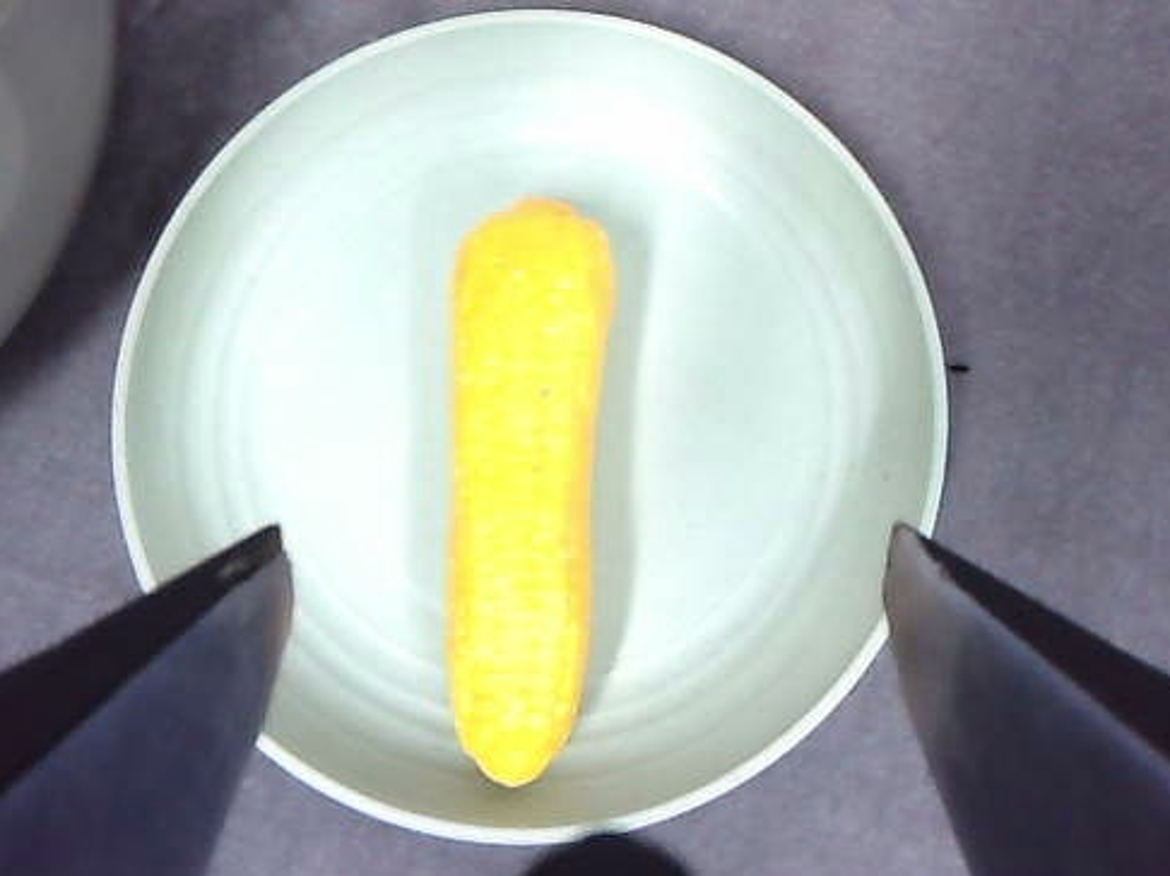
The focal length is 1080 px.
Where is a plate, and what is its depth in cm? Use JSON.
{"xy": [771, 431], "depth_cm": 28.3}
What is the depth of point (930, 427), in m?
0.260
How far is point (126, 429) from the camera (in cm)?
26.7
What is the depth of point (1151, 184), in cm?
29.4
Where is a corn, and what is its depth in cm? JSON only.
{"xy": [535, 263], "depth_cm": 25.5}
